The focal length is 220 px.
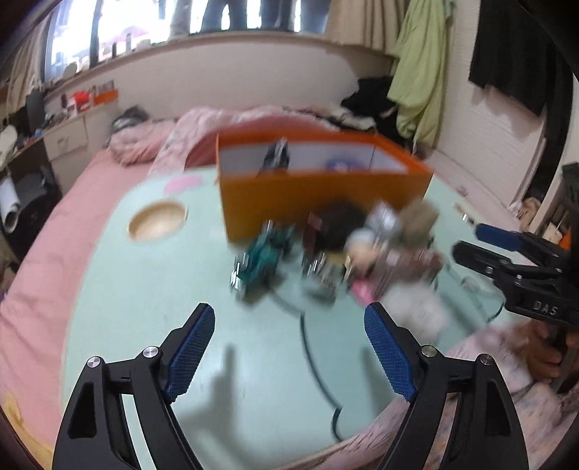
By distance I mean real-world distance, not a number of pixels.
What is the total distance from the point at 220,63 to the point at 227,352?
1.376 meters

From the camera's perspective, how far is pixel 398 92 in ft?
2.775

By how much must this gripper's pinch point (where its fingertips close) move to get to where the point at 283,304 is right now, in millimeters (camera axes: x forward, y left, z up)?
(39, 5, -7)

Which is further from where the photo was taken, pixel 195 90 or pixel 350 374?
pixel 195 90

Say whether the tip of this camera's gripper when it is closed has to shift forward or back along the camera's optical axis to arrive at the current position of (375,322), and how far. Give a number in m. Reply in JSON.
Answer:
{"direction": "back", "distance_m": 0.034}

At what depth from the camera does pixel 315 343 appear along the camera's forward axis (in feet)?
0.486

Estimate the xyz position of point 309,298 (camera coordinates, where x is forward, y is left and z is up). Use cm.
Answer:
(17.6, -1.5, -3.8)

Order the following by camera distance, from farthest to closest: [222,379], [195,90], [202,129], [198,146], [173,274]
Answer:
[195,90] → [202,129] → [198,146] → [173,274] → [222,379]

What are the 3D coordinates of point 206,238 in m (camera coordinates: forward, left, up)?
(0.212, 0.084, 0.011)

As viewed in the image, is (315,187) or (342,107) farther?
(342,107)

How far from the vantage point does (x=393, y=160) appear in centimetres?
27.3

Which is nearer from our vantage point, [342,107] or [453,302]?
[453,302]

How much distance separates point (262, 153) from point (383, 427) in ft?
0.996

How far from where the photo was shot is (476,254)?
0.110 meters

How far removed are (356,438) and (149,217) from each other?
0.296 meters

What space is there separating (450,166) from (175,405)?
1.284 meters

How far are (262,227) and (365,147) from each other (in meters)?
0.211

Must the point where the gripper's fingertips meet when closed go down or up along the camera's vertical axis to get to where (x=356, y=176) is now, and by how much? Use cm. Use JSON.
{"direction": "up", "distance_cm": 10.4}

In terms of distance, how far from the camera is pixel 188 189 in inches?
10.71

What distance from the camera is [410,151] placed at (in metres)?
1.033

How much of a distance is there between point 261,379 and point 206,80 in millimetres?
1399

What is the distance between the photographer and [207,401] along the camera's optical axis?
4.33 inches

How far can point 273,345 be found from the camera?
5.69 inches

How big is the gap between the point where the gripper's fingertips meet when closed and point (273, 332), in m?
0.034

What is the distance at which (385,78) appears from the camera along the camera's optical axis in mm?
930

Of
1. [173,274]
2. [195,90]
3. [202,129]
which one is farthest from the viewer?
[195,90]

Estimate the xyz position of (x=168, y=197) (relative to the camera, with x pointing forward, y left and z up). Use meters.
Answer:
(0.256, 0.158, 0.068)
